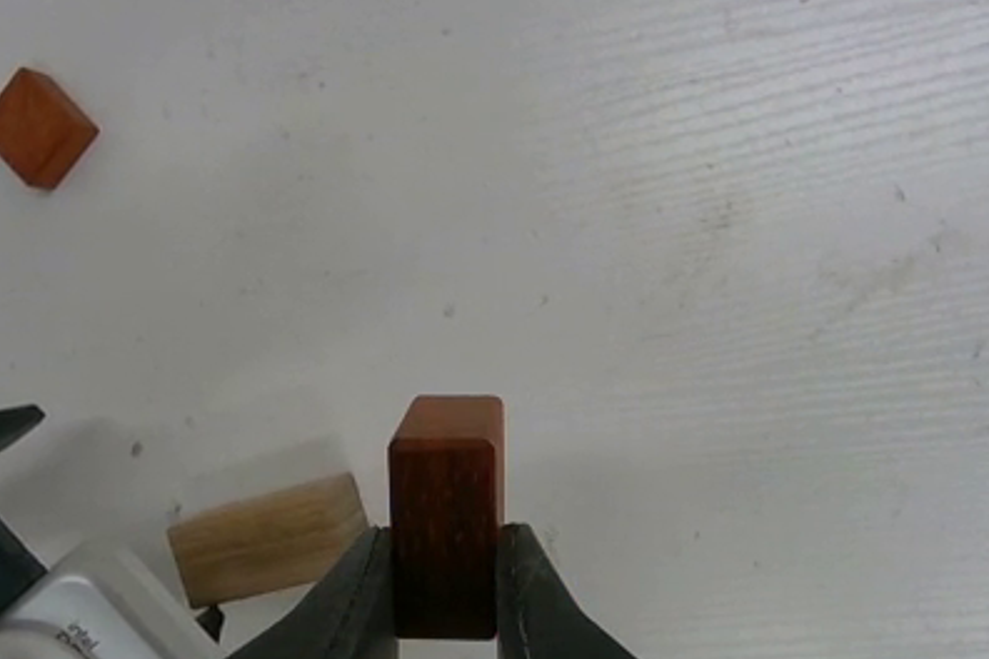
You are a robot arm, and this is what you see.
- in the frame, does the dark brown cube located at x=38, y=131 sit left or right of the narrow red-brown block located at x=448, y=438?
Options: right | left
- left
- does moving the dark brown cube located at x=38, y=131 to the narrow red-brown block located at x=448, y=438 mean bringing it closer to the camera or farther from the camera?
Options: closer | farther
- closer
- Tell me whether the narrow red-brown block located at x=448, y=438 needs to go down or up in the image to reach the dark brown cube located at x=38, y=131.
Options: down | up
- up
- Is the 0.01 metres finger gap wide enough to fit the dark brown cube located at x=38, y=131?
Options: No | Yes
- No
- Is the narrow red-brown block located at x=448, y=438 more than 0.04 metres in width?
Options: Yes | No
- No
